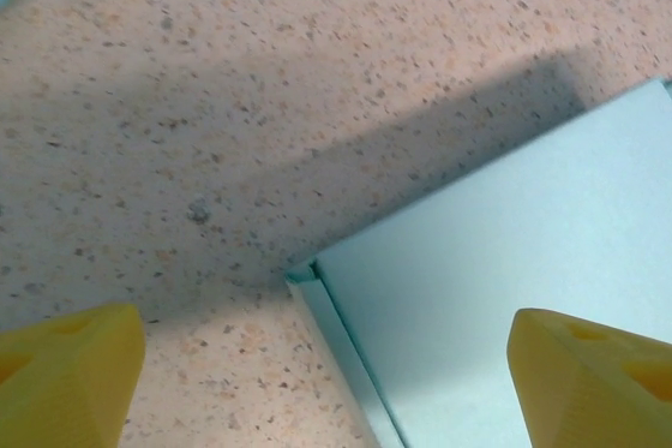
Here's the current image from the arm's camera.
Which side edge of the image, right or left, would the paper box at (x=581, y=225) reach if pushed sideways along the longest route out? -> Left.
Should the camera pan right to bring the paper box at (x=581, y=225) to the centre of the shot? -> Yes.
